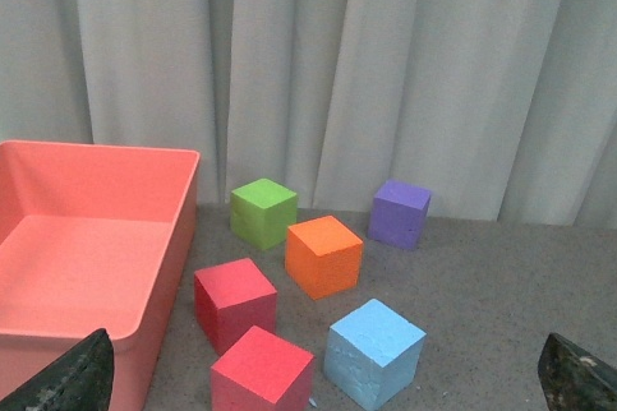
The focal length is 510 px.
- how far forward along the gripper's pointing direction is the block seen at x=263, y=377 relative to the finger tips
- ~20.8 centimetres
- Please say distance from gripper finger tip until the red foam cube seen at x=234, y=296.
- ~36.0 centimetres
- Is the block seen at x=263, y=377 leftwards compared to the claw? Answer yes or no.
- yes
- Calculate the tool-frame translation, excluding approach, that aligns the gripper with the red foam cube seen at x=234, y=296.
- left: 4.6 centimetres, then down: 19.3 centimetres
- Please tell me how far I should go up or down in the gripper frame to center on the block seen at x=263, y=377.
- down: 20.4 centimetres
